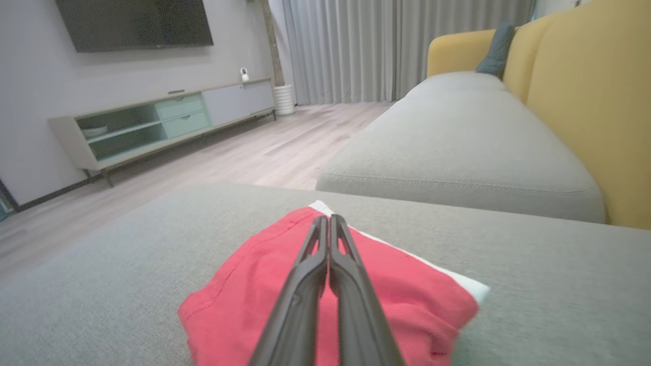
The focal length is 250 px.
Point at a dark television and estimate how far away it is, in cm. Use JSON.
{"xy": [134, 23], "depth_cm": 188.2}
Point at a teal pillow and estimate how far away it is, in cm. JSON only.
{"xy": [492, 48], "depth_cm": 179.9}
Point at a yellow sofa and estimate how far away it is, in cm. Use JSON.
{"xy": [590, 101], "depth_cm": 53.3}
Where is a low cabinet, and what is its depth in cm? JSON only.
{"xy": [168, 122], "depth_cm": 198.5}
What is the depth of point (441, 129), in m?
0.644
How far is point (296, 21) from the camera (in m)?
3.503
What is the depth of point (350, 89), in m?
3.632
